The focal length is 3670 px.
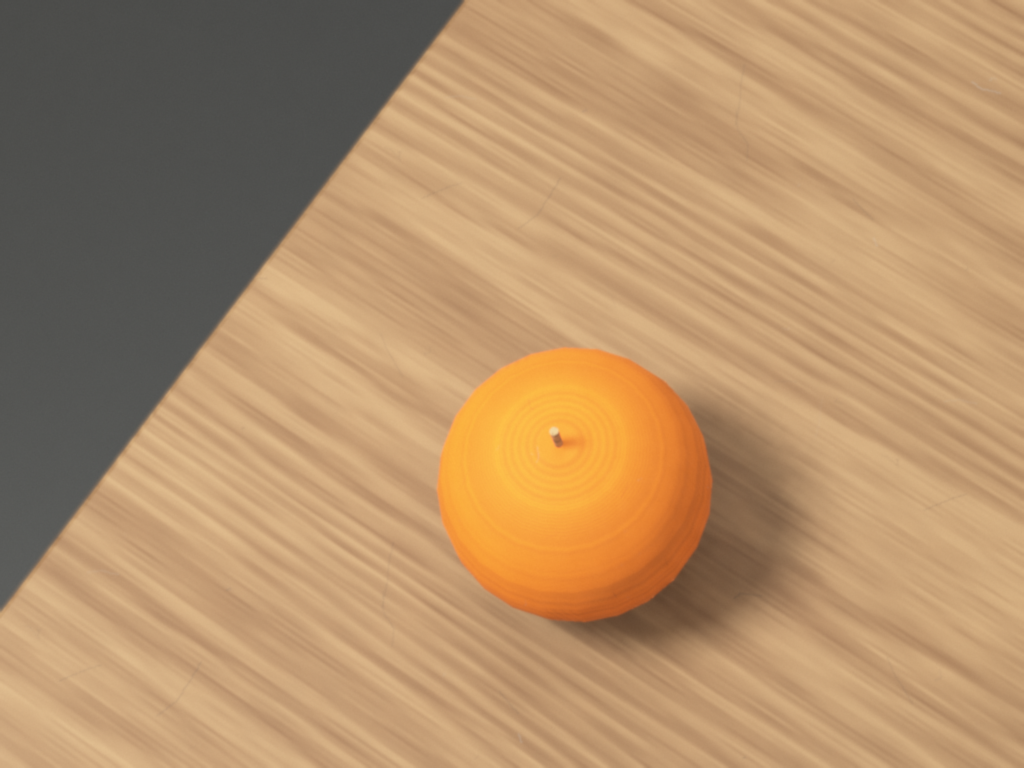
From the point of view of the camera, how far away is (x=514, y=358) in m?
1.09

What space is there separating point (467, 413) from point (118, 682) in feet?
0.46

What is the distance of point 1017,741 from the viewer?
103.4 cm

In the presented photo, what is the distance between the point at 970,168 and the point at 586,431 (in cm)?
16.5

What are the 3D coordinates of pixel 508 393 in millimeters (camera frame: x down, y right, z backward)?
(3, -1, -1021)

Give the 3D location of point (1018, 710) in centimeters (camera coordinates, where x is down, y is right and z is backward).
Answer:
(9.2, 14.3, -103.7)

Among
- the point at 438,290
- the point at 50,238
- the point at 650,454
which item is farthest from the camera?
the point at 50,238

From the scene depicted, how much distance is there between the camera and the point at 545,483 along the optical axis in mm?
1005

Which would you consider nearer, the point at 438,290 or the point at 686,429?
the point at 686,429

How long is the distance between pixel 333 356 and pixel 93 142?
0.91 metres

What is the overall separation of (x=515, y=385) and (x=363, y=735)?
117 millimetres

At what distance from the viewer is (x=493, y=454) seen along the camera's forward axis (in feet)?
3.32

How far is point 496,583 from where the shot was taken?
1025 mm

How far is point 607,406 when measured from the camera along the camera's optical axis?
39.85 inches

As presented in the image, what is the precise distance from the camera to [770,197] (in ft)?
3.61

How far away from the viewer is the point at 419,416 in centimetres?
109.3

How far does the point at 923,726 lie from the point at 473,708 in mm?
129

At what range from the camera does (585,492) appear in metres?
1.00

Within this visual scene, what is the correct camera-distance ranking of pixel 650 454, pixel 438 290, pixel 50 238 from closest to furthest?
1. pixel 650 454
2. pixel 438 290
3. pixel 50 238

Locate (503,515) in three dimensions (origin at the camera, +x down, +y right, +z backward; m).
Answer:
(0.036, -0.002, -1.009)

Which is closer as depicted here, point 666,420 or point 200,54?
point 666,420

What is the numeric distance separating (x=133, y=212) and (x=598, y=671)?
0.95 meters

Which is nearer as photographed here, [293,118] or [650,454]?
[650,454]
